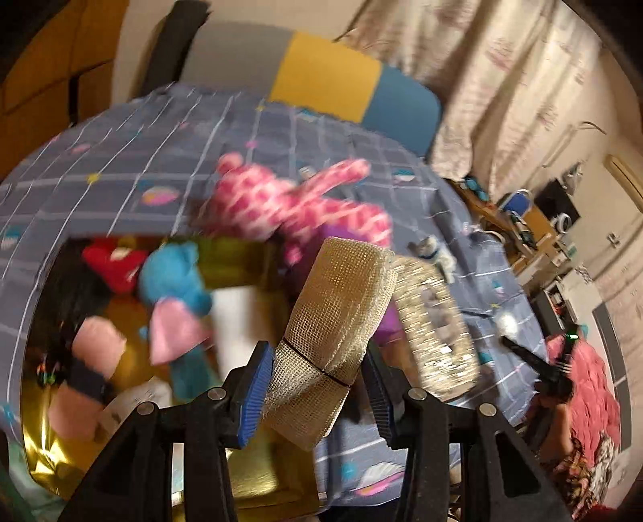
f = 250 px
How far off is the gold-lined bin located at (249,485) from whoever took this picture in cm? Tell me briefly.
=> 16.7 cm, roughly.
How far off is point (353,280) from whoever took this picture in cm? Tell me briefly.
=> 11.4 cm, roughly.
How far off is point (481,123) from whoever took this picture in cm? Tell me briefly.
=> 89.8 cm, roughly.
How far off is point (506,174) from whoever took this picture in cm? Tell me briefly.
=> 116.4 cm, roughly.
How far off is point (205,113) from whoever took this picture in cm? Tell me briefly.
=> 53.4 cm, roughly.
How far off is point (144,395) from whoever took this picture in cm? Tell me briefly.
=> 17.0 cm, roughly.
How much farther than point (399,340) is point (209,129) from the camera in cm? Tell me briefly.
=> By about 28.3 cm.
